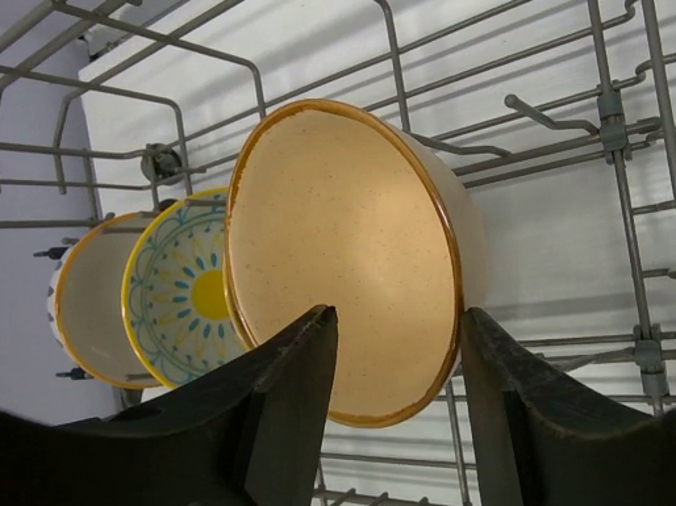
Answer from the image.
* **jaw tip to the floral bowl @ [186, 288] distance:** 205 mm.
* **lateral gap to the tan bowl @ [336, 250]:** 26 mm to the left.
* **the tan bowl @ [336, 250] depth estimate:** 219 mm.
